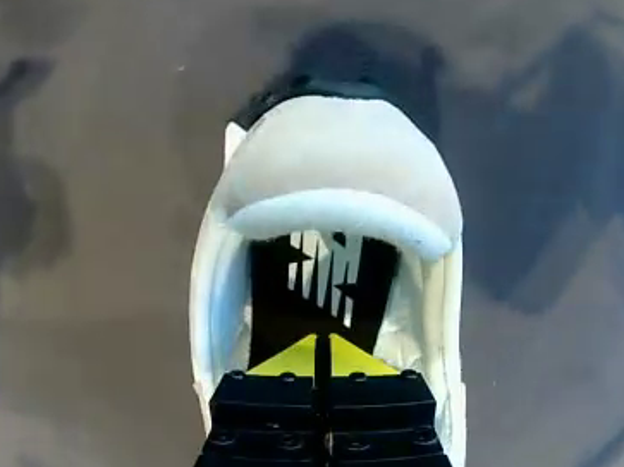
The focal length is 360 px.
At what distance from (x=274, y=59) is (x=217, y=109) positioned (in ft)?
0.121

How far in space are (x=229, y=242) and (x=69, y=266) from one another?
16.1 cm

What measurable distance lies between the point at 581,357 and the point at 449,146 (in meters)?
0.216

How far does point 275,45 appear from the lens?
157 millimetres

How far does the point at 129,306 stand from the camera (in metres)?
0.198

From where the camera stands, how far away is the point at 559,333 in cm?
21.2

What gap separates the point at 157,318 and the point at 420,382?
0.167m

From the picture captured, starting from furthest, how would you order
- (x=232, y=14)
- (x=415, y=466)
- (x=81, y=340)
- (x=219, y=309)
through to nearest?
(x=81, y=340)
(x=232, y=14)
(x=219, y=309)
(x=415, y=466)

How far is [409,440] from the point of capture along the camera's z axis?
70 mm

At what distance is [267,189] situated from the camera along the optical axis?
62mm

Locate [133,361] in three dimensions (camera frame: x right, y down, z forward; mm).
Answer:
(-119, 87, 211)

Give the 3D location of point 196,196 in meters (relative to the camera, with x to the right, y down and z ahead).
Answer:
(-0.059, -0.018, 0.179)

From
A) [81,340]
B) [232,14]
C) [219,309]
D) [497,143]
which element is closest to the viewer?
[219,309]

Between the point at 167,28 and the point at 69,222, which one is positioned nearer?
the point at 167,28

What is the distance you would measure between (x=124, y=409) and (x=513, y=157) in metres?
0.313

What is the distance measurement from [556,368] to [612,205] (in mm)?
132

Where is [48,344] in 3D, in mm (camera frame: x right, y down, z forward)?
(-197, 87, 210)

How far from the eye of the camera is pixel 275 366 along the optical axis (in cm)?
9.7

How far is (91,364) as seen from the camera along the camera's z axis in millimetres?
214

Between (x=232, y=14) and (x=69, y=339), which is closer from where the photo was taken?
(x=232, y=14)

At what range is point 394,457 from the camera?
2.55 inches

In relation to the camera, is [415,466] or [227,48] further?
[227,48]

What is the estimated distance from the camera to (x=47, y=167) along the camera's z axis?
17.2 centimetres
